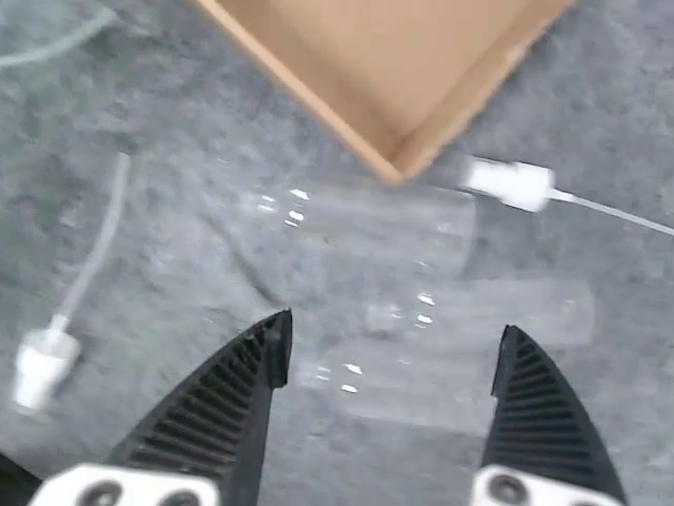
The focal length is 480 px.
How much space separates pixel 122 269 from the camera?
0.253 metres

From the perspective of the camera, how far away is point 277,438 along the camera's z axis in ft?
0.925

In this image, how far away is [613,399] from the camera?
28.9 centimetres

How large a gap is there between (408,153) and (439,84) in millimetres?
46

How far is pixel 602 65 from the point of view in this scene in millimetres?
251

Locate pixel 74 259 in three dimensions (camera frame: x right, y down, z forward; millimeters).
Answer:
(-135, 4, 251)

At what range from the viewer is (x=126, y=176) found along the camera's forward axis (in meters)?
0.244

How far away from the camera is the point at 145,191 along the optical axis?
24.6 centimetres

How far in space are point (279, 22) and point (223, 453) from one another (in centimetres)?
20.9

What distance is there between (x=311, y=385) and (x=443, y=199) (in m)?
0.129

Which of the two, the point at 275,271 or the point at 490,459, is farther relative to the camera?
the point at 275,271

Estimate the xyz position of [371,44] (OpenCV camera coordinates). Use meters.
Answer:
(0.019, -0.104, 0.239)

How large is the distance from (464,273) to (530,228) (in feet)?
0.142

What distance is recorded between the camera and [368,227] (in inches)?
10.11

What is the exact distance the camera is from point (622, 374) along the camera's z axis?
287 mm

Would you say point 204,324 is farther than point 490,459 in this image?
Yes

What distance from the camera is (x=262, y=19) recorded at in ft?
0.764

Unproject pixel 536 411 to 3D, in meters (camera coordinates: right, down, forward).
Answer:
(0.044, 0.034, 0.102)

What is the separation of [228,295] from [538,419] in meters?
0.189

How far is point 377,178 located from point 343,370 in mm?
111
